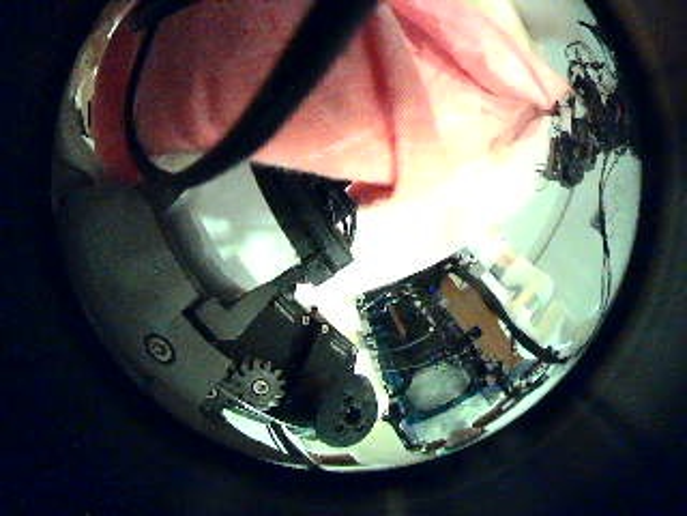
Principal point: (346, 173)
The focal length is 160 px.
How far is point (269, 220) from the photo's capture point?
0.193 meters

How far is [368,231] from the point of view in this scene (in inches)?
9.22

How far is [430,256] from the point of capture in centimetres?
30.6

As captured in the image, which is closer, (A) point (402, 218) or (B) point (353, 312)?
(A) point (402, 218)

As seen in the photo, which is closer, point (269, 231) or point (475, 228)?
point (269, 231)

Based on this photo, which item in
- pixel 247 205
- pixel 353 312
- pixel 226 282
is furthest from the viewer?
pixel 353 312

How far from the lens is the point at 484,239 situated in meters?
0.352

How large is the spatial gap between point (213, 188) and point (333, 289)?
277 mm

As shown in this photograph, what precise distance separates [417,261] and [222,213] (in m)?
0.360

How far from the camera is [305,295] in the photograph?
27.3cm

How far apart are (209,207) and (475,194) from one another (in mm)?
442

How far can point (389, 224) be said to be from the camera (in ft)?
0.783

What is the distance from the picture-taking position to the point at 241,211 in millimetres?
179

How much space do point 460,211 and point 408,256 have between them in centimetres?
13.4

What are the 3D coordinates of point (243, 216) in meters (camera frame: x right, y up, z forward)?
(-0.130, -0.053, 0.182)

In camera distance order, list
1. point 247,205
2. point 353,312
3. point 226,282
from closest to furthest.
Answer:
1. point 247,205
2. point 226,282
3. point 353,312

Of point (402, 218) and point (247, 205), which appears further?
point (402, 218)

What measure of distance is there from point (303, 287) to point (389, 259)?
16.9cm

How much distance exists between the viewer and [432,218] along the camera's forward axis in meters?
0.257

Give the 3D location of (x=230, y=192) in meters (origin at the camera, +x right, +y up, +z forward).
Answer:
(-0.137, -0.022, 0.167)

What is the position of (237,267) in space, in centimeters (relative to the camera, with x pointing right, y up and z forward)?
(-18.0, -15.5, 21.2)

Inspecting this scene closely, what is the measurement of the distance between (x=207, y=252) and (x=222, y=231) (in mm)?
69

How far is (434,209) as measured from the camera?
250 millimetres
